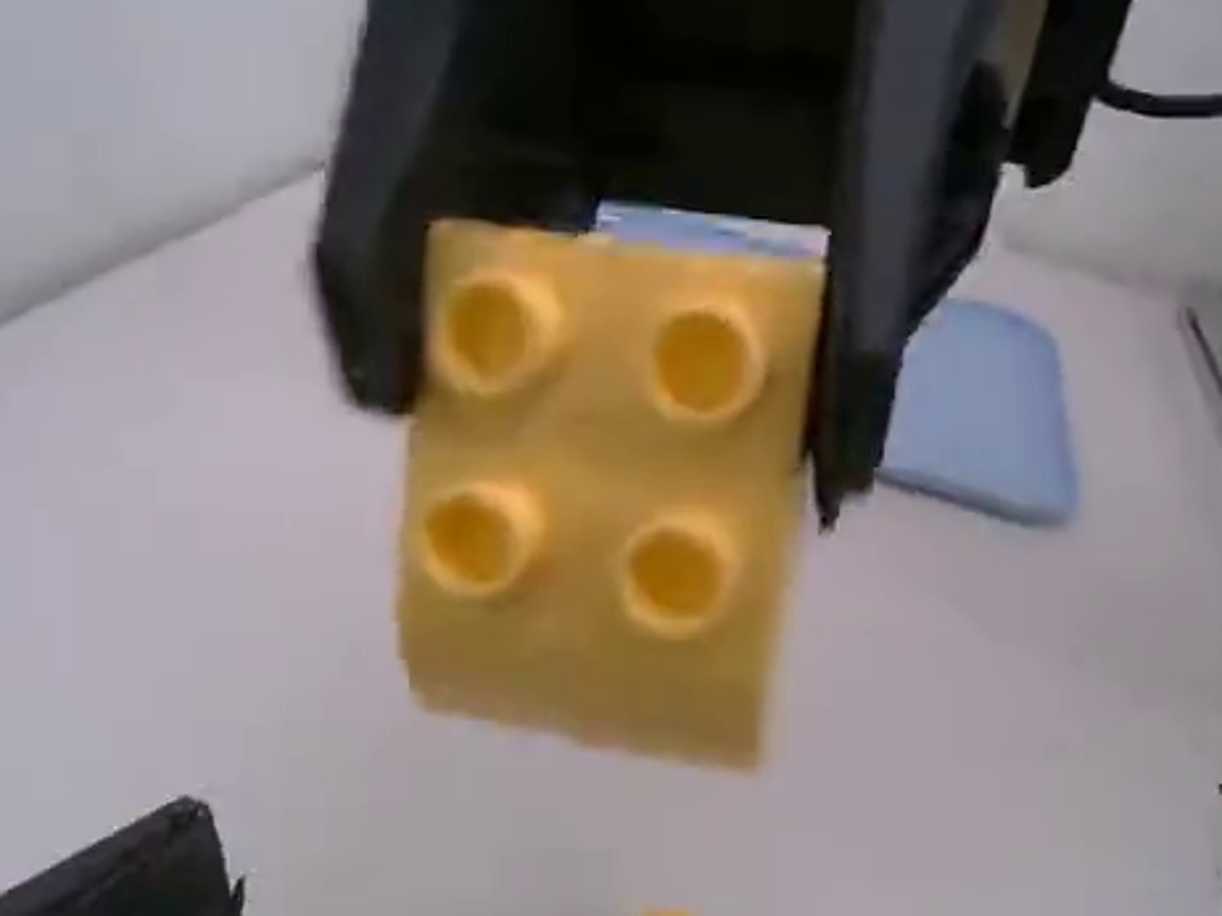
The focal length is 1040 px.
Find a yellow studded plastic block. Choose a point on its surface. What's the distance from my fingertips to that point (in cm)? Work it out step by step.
Where the fingertips would meet: at (732, 851), depth ≈ 9.5 cm
Yellow studded plastic block: at (603, 526), depth ≈ 7.6 cm
Ahead = object depth − fingertip depth = 7.6 − 9.5 = -1.9 cm
Right of the fingertips ≈ -1.0 cm
Down from the fingertips ≈ -3.1 cm
Total distance = √(ahead² + right² + down²) = √((-1.9)² + (-1.0)² + (-3.1)²) = 3.8 cm
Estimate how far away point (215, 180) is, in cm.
66.0
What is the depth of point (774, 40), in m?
0.133
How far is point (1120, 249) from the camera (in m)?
0.891
